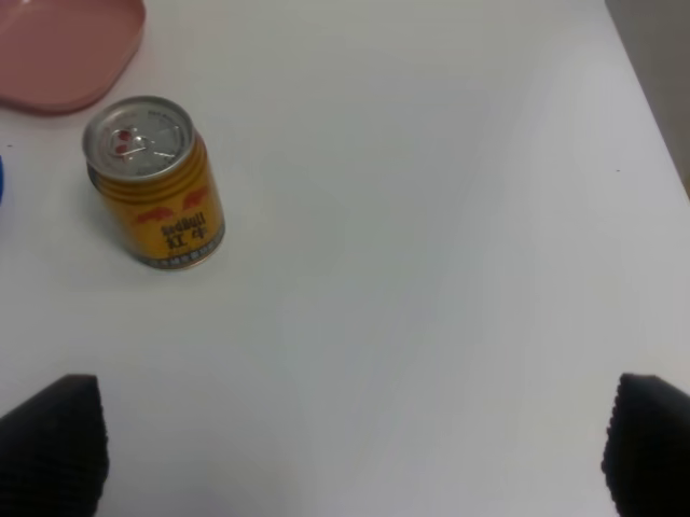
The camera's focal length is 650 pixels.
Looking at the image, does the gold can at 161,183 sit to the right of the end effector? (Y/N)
N
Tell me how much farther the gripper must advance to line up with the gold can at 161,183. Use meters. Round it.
Roughly 0.24 m ahead of the tips.
